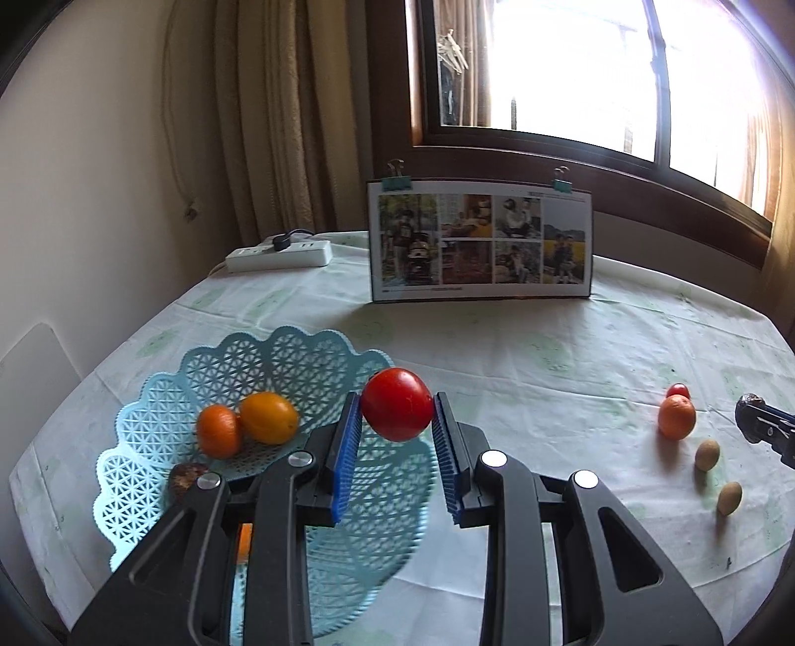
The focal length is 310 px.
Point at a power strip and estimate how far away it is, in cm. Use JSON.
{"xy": [304, 252], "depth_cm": 45.4}
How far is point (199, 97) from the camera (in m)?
0.512
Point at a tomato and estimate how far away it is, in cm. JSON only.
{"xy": [396, 400], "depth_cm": 10.8}
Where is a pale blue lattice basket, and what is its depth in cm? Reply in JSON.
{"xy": [352, 559], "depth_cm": 11.9}
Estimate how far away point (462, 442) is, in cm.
8.6
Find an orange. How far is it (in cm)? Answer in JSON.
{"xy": [219, 436], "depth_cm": 16.9}
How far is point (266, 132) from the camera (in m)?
0.612
